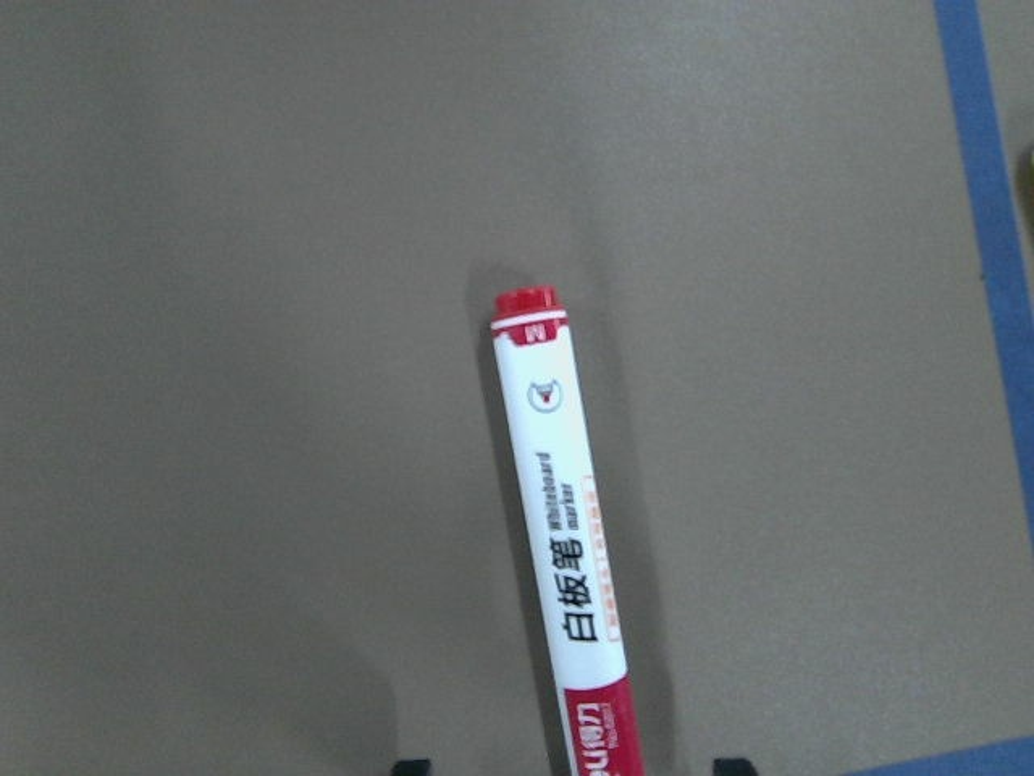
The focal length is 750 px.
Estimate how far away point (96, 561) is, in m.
0.157
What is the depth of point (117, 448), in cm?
15.7
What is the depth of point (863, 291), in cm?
16.5
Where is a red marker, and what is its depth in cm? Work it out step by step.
Location: (529, 324)
Endpoints: (531, 540), (601, 528)
Apparent size = sqrt((601 - 531)^2 + (540 - 528)^2) = 71 px
Real size: about 1.4 cm
Depth = focal length * real size / apparent size = 750 * 1.4 / 71 = 14.8 cm
